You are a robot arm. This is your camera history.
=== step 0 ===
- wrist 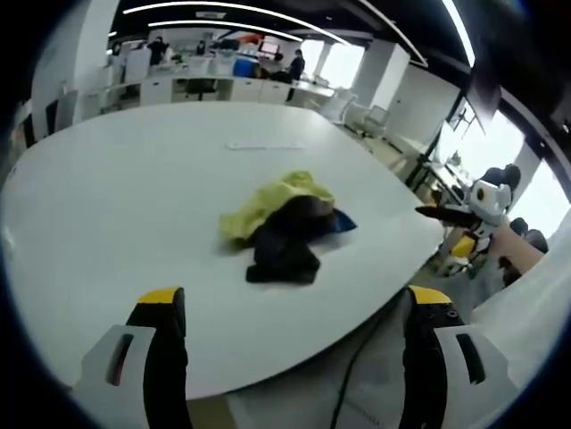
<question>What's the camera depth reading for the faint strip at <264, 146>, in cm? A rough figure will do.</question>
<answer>The faint strip at <264, 146> sits about 63cm away.</answer>
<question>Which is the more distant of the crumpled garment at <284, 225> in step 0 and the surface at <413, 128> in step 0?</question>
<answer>The surface at <413, 128> in step 0 lies farther out.</answer>
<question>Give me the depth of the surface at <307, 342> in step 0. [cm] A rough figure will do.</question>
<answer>I'd estimate 24cm.</answer>
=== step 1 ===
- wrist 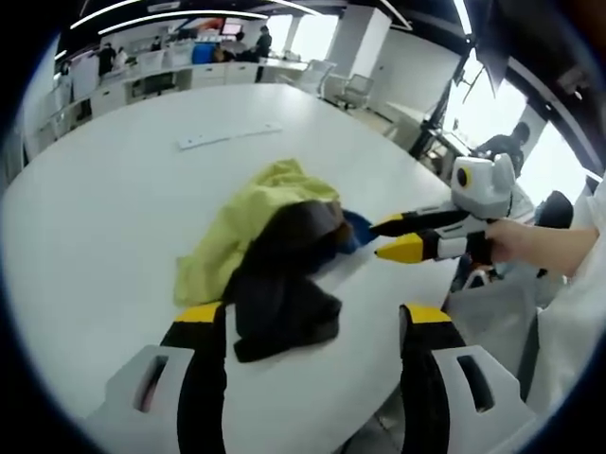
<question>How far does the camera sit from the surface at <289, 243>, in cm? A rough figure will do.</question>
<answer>Its depth is about 21cm.</answer>
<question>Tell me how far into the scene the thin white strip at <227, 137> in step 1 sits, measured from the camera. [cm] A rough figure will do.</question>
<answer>Estimated at 43cm.</answer>
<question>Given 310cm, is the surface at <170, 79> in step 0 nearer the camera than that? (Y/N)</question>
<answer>Y.</answer>
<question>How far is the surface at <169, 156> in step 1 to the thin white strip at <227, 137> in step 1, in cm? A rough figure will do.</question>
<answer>It comes to 15cm.</answer>
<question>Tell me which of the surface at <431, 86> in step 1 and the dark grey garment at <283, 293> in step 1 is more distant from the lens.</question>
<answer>That would be the surface at <431, 86> in step 1.</answer>
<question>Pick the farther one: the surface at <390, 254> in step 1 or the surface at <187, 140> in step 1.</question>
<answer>The surface at <187, 140> in step 1 is deeper.</answer>
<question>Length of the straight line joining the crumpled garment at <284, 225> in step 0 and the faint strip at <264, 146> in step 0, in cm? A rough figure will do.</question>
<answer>approx 39cm</answer>
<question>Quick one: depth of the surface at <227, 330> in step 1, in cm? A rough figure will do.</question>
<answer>Approximately 18cm.</answer>
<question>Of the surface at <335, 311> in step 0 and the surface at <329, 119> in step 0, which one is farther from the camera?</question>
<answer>The surface at <329, 119> in step 0 is the more distant one.</answer>
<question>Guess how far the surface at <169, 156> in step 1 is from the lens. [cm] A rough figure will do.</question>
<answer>Around 34cm.</answer>
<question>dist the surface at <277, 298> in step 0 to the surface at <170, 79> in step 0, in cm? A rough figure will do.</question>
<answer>About 245cm apart.</answer>
